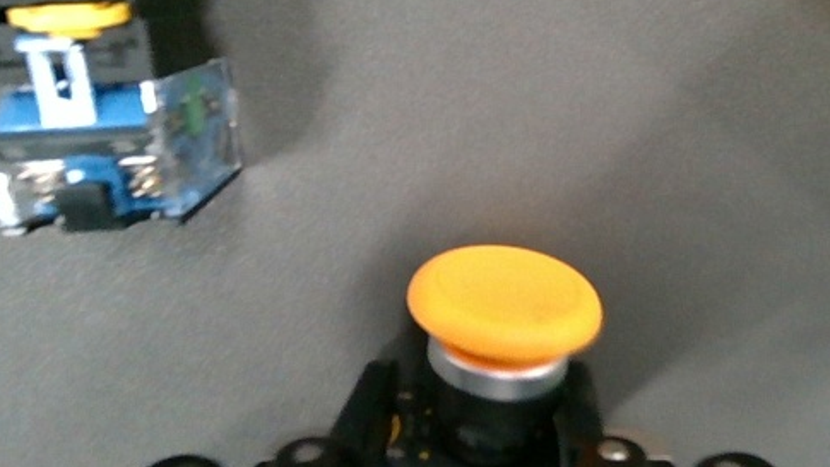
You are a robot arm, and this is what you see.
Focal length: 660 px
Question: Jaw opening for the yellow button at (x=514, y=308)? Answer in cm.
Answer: 3.9

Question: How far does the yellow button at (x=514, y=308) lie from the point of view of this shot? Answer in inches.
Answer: 5.1

